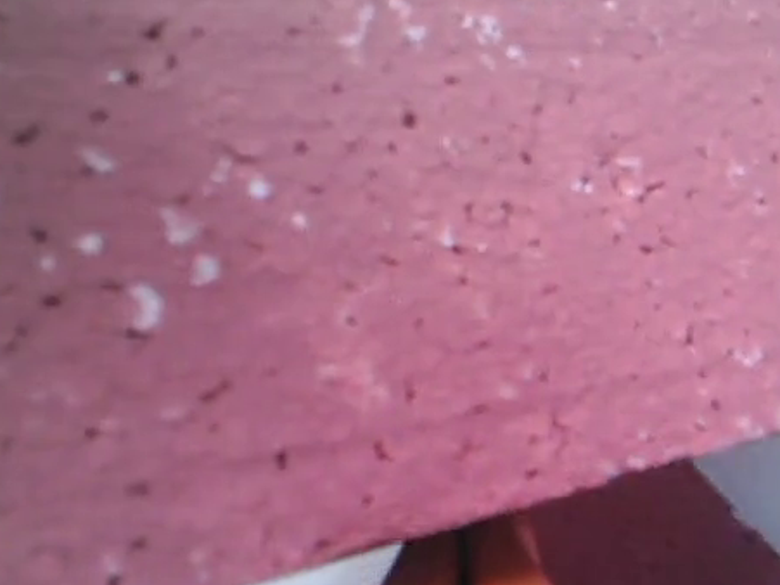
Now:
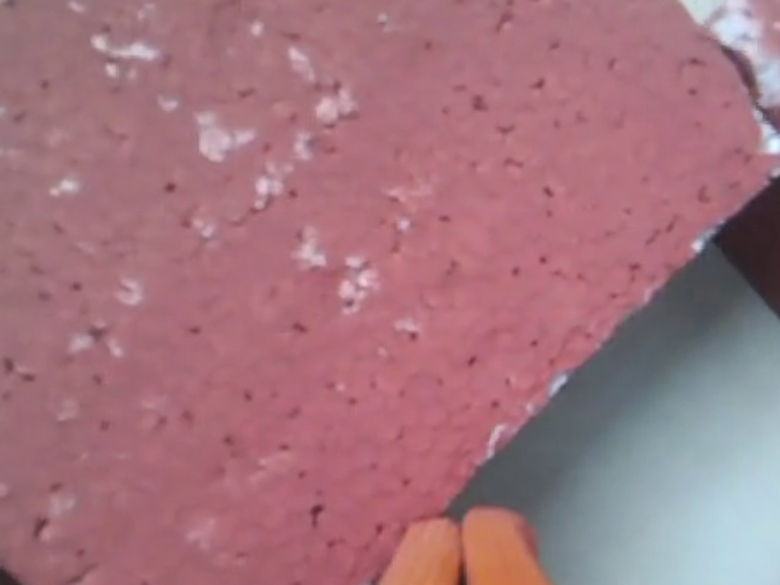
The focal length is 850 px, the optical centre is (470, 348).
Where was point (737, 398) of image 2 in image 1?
out of view
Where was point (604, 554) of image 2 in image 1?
out of view
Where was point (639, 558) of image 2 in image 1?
out of view
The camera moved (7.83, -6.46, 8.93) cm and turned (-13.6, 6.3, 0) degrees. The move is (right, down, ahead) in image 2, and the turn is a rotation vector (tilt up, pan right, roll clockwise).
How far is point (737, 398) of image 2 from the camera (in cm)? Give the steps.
In image 1: out of view, so can't triangulate
Depth by eye: about 17.0 cm
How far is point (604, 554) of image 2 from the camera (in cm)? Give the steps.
In image 1: out of view, so can't triangulate
Depth by eye: about 16.7 cm
